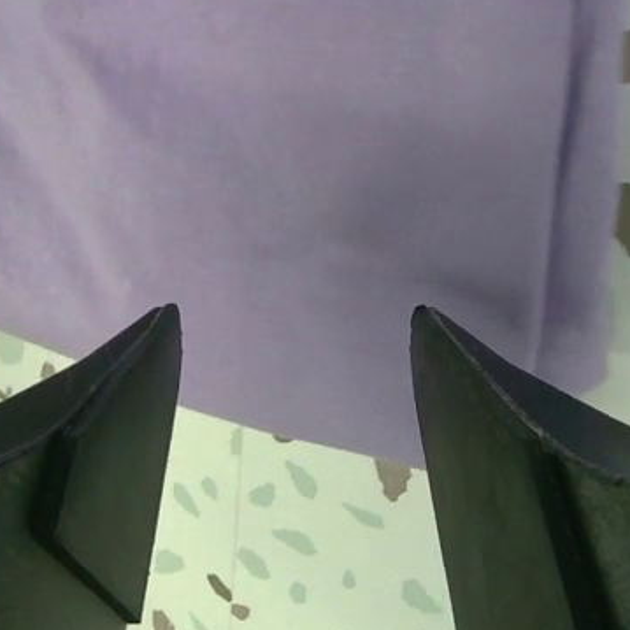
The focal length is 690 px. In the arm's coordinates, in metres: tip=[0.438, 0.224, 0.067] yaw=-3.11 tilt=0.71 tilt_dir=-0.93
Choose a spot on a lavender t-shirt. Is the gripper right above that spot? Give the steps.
Lavender t-shirt: pixel (236, 72)
Where the gripper would land: (375, 254)
Error right in the picture ~ -0.042 m
Error up in the picture ~ 0.048 m
Picture right, in the arm's axes = (cos(yaw), sin(yaw)) = (cos(-3.11), sin(-3.11)) = (-1.000, -0.032)
Picture up, in the arm's axes = (-sin(yaw), cos(yaw)) = (0.032, -1.000)
Move = error right * picture right + error up * picture up = -0.042 * (-1.000, -0.032) + 0.048 * (0.032, -1.000) = (0.044, -0.047) m
Target = tip + move = (0.438, 0.224) + (0.044, -0.047) = (0.482, 0.177) m
Length of the move = sqrt(0.044**2 + (-0.047)**2) = 0.064 m
Lined up (within 0.02 m)? 0.064 >= 0.02, so no
